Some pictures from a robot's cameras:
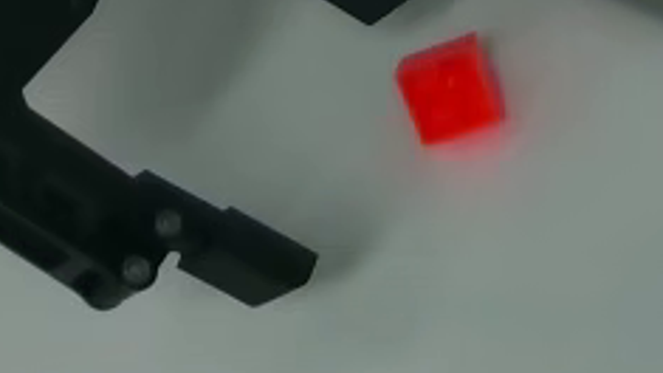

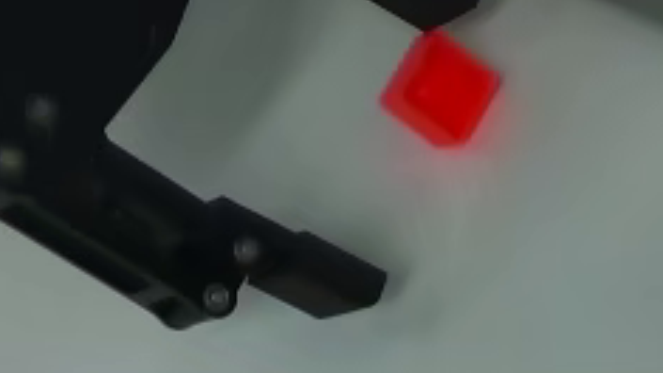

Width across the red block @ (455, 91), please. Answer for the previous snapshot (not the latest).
It measures about 0.016 m.

